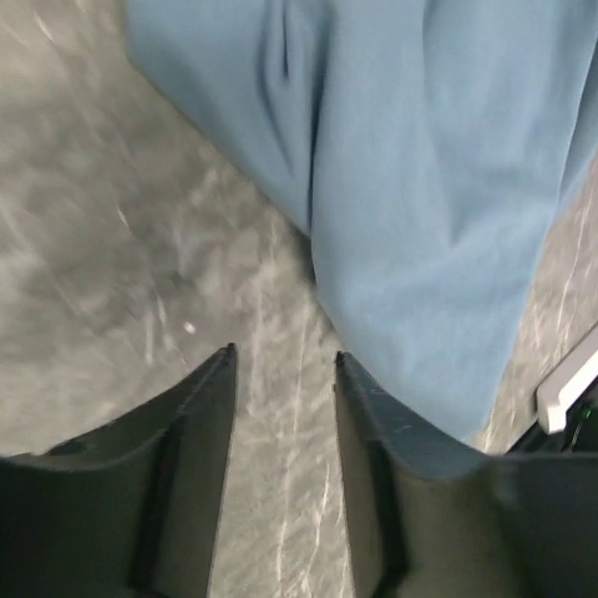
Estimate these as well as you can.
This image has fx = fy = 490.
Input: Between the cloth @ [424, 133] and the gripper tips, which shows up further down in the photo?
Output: the gripper tips
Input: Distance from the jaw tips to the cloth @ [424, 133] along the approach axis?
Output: 11 cm
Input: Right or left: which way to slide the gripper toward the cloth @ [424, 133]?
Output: right
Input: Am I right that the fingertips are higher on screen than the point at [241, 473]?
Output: yes
